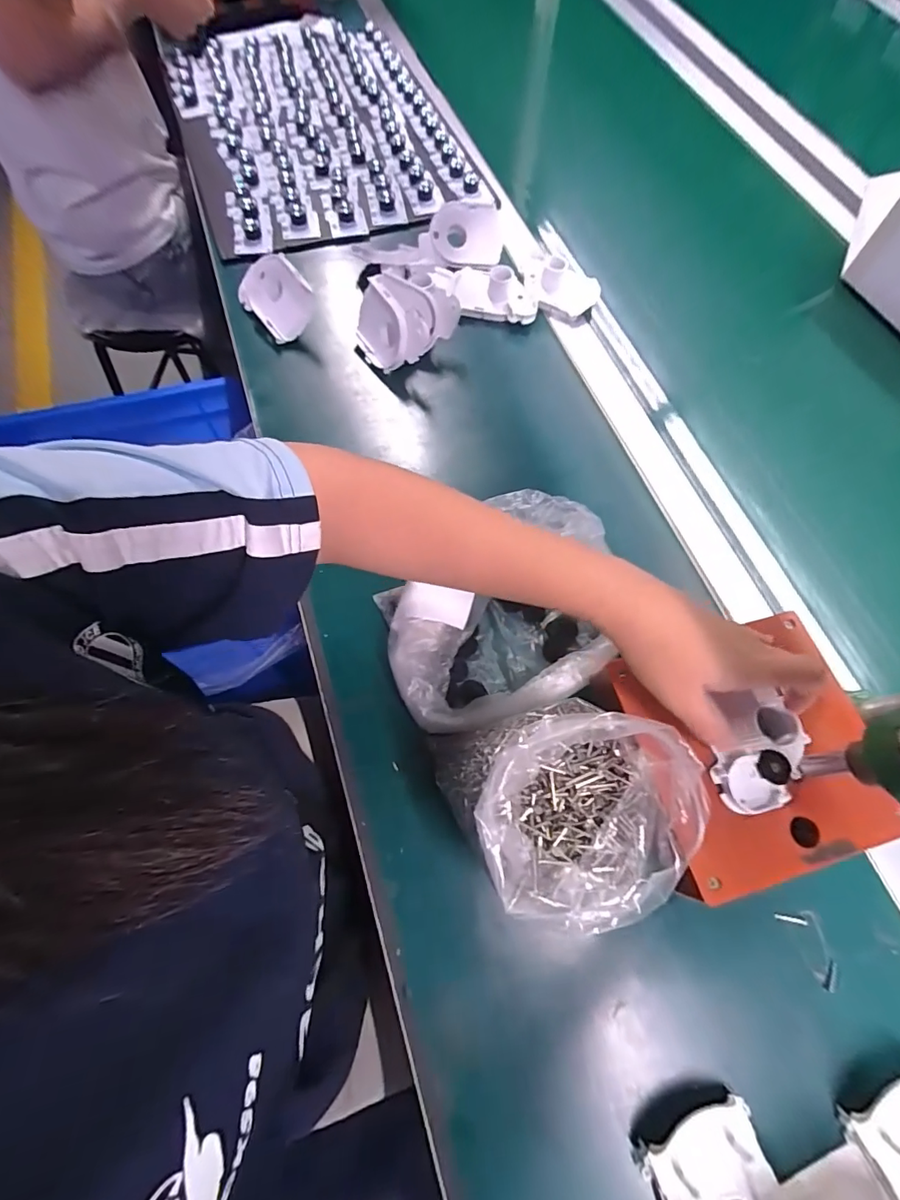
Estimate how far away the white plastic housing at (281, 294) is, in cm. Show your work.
Opposite edges: (248, 267), (306, 328)
True span ≈ 9.2 cm
Span in the image = √((306 − 248)² + (328 − 267)²) = 84 px
Focal length ≈ 480 px
Distance = focal length × true span / span in the image = 480 × 9.2 / 84 = 52.6 cm
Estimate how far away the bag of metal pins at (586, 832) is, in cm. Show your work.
Opposite edges: (442, 792), (707, 794)
True span ≈ 16.5 cm
Span in the image = √((707 − 442)² + (794 − 792)²) = 265 px
Distance = focal length × true span / span in the image = 480 × 16.5 / 265 = 29.9 cm
